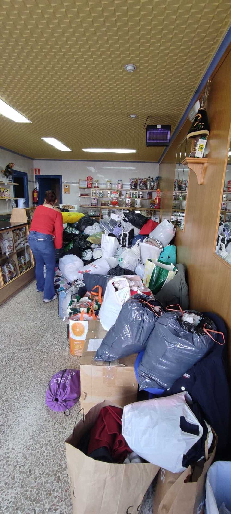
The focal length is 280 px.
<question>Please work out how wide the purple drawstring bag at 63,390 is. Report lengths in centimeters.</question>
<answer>Approx. 33.4 centimeters.</answer>
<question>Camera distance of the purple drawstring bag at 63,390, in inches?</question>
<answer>Approx. 82.0 inches.</answer>
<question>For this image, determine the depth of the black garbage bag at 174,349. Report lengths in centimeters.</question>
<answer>Approx. 151.2 centimeters.</answer>
